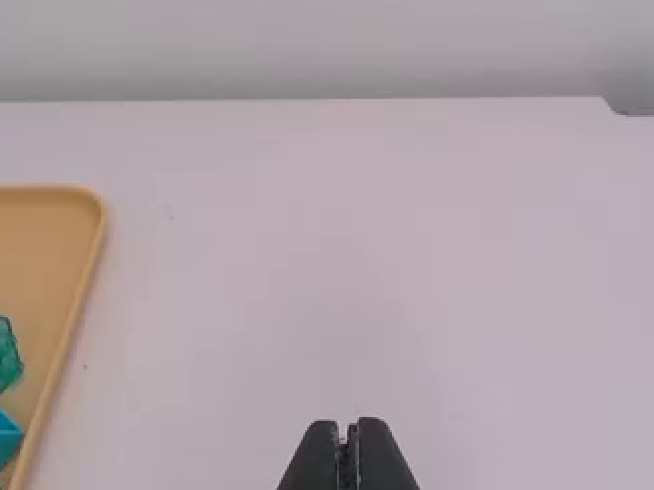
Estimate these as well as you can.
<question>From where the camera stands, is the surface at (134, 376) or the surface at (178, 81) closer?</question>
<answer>surface at (134, 376)</answer>
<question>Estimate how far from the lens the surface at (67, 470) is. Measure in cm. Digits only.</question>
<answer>31.6</answer>
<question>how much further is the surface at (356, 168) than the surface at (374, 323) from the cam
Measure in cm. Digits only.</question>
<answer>10.6</answer>
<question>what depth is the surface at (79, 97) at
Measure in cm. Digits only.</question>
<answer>58.8</answer>
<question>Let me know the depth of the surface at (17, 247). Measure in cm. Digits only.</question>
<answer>42.1</answer>
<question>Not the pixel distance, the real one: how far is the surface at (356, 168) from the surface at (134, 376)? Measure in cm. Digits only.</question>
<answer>19.8</answer>
